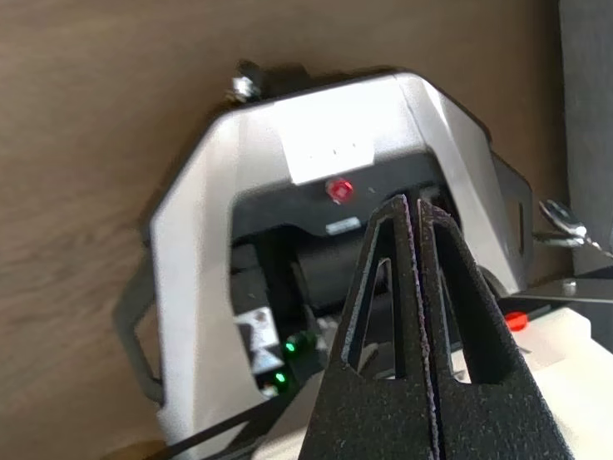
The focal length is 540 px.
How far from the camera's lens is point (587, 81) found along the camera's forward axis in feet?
2.489

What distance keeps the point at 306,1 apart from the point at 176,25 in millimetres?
213

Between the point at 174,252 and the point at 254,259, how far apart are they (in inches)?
4.18

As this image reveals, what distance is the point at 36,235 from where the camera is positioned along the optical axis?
2.947ft

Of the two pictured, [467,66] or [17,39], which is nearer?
[17,39]

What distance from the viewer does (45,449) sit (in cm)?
103.6

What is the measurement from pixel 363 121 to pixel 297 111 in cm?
8.2

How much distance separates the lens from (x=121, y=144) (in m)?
0.888

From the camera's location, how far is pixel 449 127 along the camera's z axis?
0.689 metres

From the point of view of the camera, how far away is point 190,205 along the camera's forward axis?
65.3cm

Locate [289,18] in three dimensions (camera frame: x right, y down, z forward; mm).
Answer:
(-26, -349, 898)

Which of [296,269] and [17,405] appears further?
[17,405]

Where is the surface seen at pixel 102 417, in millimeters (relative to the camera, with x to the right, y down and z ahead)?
(-376, 349, 1044)

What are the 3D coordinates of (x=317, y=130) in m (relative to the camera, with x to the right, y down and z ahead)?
(0.015, -0.119, 0.645)

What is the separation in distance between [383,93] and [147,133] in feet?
1.385

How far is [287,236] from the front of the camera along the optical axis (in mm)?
731

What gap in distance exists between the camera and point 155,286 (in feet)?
2.243

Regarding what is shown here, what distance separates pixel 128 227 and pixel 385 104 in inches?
19.74

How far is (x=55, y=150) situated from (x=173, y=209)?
1.060 feet

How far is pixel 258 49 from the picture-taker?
0.901 meters
